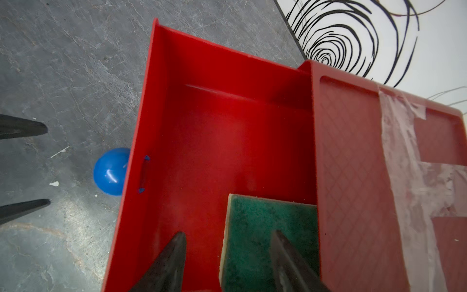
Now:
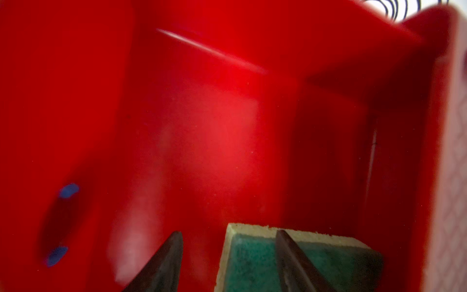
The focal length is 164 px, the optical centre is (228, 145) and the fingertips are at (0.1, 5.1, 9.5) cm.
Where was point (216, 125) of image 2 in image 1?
[218, 133]
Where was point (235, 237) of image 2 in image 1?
[233, 196]
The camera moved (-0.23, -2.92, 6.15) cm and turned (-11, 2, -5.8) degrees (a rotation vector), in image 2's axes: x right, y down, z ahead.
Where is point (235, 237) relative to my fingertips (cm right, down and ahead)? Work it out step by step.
In image 1: (233, 196)
Lens distortion: small
Corrected for the turn = (233, 196) rotated by (11, -2, 5.8) degrees = (224, 163)
Shift in y = 163 - 237 = -74 px
Pixels from centre = 163 - 145 = 18 px
Depth = (focal length * move down - pixels from centre * move ahead) / shift = (164 * (-2.92) - 18 * 6.15) / (-74) = (-478.88 - 110.7) / (-74) = -589.58 / (-74) = 8.0 cm
Right of the camera ≈ 0.4 cm
Down from the camera ≈ 4.2 cm
Offset = (right, down, depth) - fingertips = (0.4, 4.2, 8.0) - (0.1, 5.1, 9.5) = (0.3, -0.9, -1.5) cm
Between the fingers? maybe
